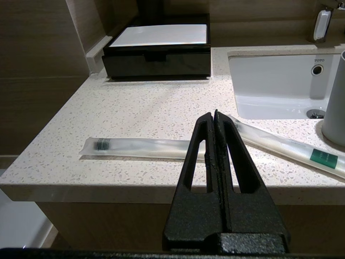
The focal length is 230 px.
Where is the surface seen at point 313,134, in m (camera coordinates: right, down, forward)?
(0.199, 0.008, 0.311)

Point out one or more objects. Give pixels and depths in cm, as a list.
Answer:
- black box (158, 48): 46.1 cm

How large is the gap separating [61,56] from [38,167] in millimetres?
295

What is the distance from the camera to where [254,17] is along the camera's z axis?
64.5 centimetres

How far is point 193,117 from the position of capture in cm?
37.5

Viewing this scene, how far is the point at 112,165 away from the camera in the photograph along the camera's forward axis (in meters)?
0.312

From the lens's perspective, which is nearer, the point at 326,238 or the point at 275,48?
the point at 326,238

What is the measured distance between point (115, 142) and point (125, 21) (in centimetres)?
51.3

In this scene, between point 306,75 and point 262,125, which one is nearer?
point 262,125

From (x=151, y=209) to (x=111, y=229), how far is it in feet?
0.320

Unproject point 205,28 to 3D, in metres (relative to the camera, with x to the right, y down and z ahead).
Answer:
(0.077, -0.232, 0.536)

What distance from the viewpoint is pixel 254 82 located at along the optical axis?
2.047 ft

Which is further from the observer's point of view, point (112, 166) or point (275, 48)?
point (275, 48)

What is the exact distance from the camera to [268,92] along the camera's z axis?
63.1cm

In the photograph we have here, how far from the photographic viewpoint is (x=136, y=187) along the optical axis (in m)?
0.285

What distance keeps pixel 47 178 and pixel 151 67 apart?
0.273m

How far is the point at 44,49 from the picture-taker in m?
0.524

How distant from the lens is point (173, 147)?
0.315m
